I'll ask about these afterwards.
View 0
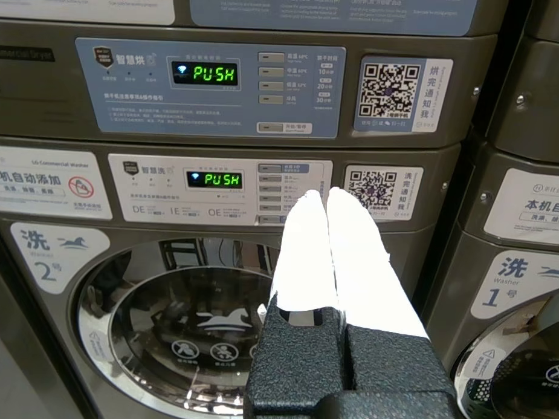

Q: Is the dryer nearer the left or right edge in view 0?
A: Right.
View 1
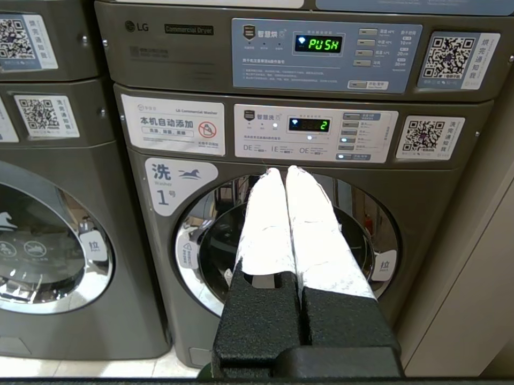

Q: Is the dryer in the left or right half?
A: Left.
